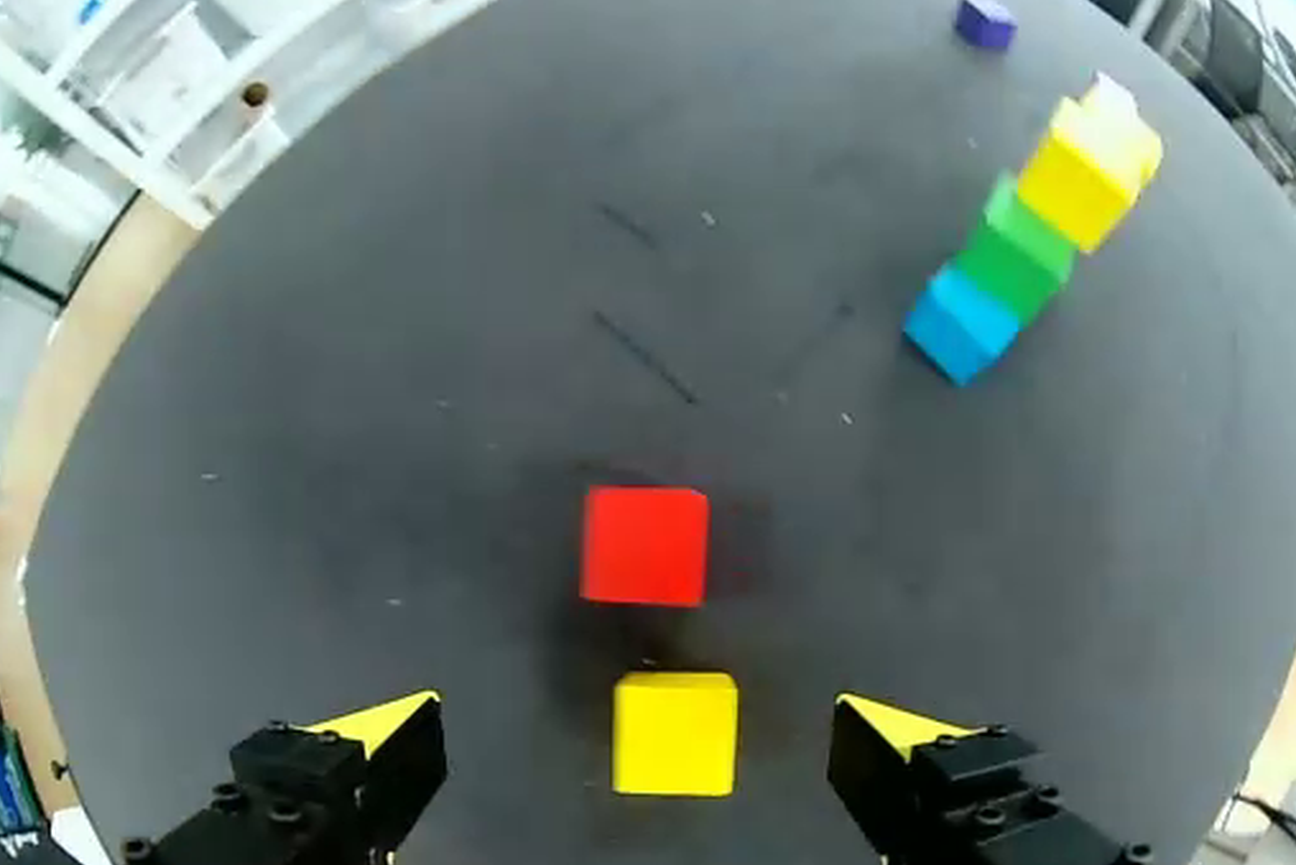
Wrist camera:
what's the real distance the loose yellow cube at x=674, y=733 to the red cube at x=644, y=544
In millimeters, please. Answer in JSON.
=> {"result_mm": 50}
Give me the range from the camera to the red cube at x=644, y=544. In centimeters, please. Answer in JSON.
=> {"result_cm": 13.9}
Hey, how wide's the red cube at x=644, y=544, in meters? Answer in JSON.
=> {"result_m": 0.032}
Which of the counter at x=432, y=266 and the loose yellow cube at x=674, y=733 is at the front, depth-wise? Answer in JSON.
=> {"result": "loose yellow cube"}
